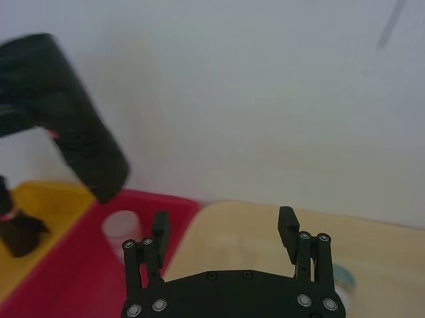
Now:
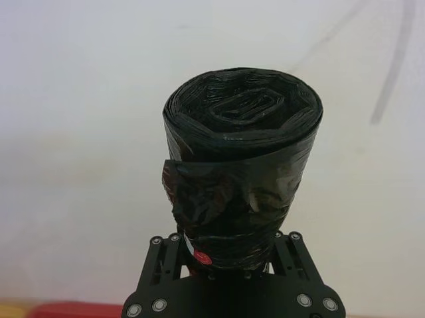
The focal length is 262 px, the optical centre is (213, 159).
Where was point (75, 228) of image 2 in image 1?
[130, 133]
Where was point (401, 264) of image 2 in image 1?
[389, 175]
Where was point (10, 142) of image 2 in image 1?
[82, 61]
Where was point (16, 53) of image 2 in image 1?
out of view
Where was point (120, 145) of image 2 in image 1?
[165, 64]
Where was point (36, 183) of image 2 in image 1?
[101, 96]
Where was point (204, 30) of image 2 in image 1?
out of view
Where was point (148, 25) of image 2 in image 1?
out of view
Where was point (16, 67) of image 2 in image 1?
out of view
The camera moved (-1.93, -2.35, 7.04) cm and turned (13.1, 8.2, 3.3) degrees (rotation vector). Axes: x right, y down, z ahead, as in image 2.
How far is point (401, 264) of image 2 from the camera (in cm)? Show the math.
In image 1: (389, 175)
Lens distortion: small
With the camera's turn undone = (389, 175) rotated by (-13.1, -8.2, -3.3) degrees = (346, 224)
Disparity in x = 346 - 401 = -55 px
Pixels from centre = 346 - 213 = 133 px
Depth = (focal length × move right - pixels from centre × move ahead) / disparity = (262 × (-1.93) - 133 × 7.04) / (-55) = (-505.66 - 936.32) / (-55) = -1441.98 / (-55) = 26.2 cm
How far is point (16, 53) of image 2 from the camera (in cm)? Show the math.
In image 1: out of view, so can't triangulate
Depth by eye ≈ 23.7 cm
